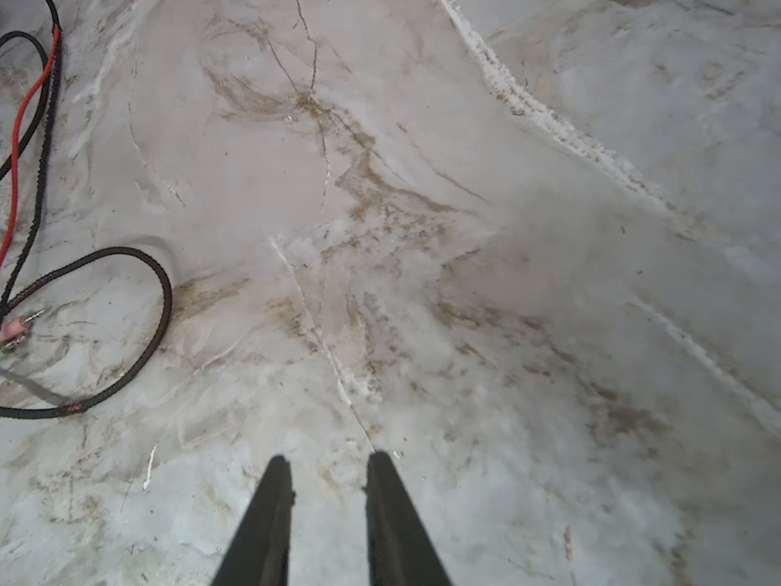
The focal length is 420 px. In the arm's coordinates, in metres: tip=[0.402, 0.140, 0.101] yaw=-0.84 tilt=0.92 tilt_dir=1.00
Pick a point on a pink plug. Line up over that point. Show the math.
Pink plug: at (13, 329)
Going straight down, the gripper lands at: (396, 453)
Gap right in the image ≈ -0.224 m
Gap up in the image ≈ 0.061 m
Image right, in the arm's axes = (cos(yaw), sin(yaw)) = (cos(-0.84), sin(-0.84)) = (0.667, -0.745)
Image up, in the arm's axes = (-sin(yaw), cos(yaw)) = (0.745, 0.667)
Move = gap right × image right + gap up × image up = -0.224 × (0.667, -0.745) + 0.061 × (0.745, 0.667) = (-0.104, 0.208) m
Target = tip + move = (0.402, 0.140) + (-0.104, 0.208) = (0.298, 0.348) m
Length of the move = √((-0.104)² + 0.208²) = 0.233 m
Lined up before moving (within 0.02 m)? 0.233 ≥ 0.02, so no
